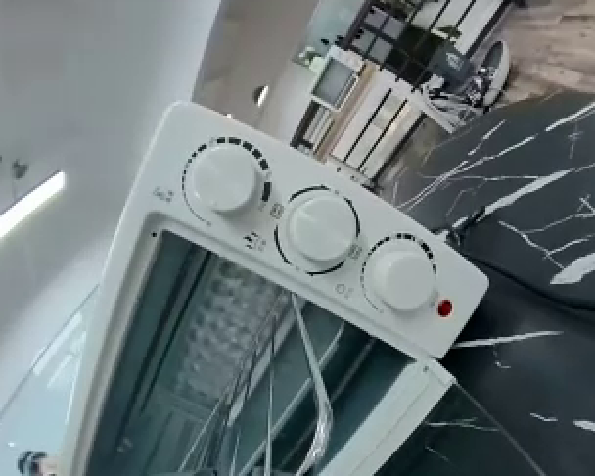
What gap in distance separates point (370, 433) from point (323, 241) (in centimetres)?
16.3

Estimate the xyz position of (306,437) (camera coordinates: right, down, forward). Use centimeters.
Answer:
(1.7, 20.4, 26.4)

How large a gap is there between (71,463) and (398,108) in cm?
354.0

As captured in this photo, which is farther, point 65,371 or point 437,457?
point 65,371

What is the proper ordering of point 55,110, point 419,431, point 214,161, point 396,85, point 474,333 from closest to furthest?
1. point 214,161
2. point 419,431
3. point 474,333
4. point 396,85
5. point 55,110

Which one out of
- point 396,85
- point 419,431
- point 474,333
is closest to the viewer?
point 419,431

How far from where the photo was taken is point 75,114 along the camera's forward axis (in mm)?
2972

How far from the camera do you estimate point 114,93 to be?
9.845 feet

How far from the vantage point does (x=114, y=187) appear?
3.682 metres

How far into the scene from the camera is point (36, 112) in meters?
2.491

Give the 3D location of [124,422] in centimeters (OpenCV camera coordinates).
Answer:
(-18.9, 19.6, 24.5)

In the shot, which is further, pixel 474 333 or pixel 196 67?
pixel 196 67

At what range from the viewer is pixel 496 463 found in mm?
136

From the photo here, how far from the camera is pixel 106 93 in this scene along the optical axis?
298.6 centimetres

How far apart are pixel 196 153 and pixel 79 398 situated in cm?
21.0

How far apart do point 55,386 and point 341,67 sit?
3.736 meters

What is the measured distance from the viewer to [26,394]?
1799 mm

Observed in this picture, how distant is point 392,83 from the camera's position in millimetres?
2072

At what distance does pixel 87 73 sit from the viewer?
9.074 ft

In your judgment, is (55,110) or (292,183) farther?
(55,110)

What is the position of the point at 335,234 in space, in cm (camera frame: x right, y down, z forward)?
(2.2, -0.2, 17.5)

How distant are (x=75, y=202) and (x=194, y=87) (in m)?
2.061

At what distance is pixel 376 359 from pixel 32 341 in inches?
138.78
